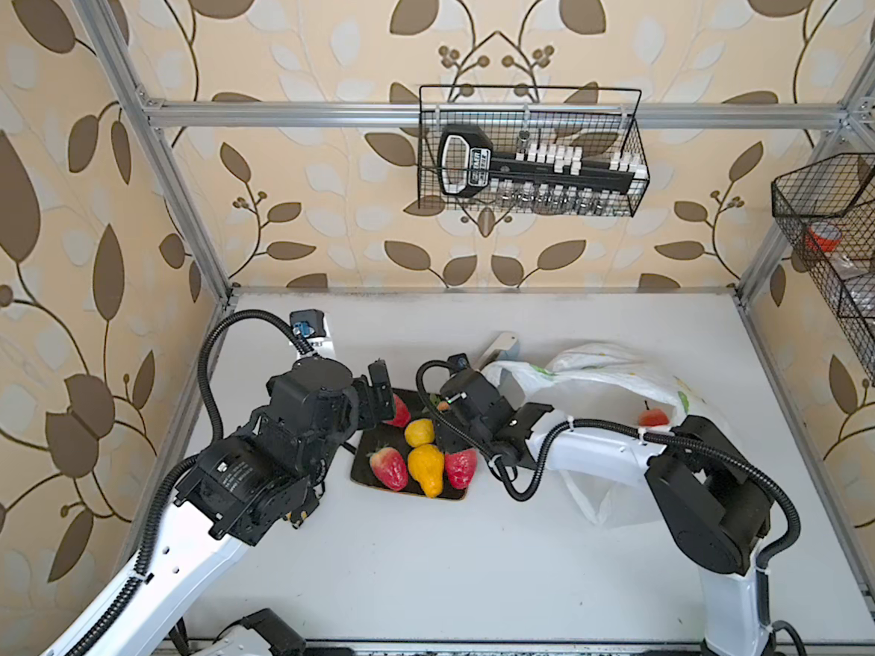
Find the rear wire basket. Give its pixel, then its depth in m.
(469, 160), 0.850 m
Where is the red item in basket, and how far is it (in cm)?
(823, 236), 89.9 cm
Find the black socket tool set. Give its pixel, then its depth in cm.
(558, 176), 83.6 cm
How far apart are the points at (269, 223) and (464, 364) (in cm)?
56.2
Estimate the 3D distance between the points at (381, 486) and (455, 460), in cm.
13.3
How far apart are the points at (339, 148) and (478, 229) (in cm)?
32.0
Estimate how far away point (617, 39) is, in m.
0.86
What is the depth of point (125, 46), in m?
0.87
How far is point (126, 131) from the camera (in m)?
0.94
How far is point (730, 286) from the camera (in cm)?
125.1
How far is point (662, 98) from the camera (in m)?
0.93
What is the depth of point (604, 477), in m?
0.60
